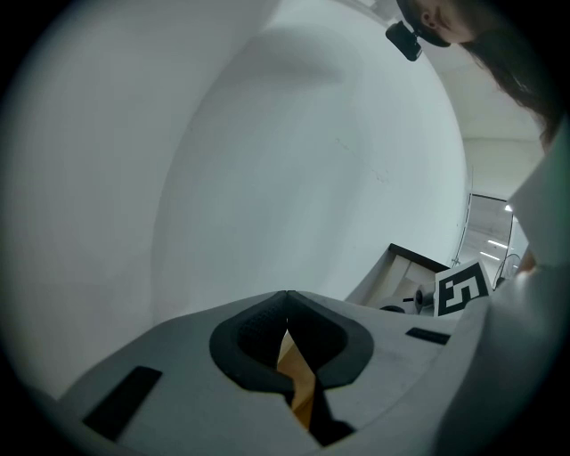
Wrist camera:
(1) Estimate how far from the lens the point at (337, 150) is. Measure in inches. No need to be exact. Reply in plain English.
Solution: From where the picture was taken, the point at (337, 150) is about 9 inches away.
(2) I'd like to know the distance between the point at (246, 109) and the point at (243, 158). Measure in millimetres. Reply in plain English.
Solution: Going straight from the point at (246, 109) to the point at (243, 158) covers 85 millimetres.
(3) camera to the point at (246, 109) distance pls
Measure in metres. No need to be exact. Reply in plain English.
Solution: From the lens, the point at (246, 109) is about 0.17 metres away.
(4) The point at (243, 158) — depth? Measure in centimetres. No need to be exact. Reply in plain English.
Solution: The point at (243, 158) lies at roughly 19 centimetres from the camera.
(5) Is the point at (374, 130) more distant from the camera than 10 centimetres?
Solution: yes
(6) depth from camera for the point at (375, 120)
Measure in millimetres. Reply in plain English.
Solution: The estimated depth of the point at (375, 120) from the camera is 245 millimetres.
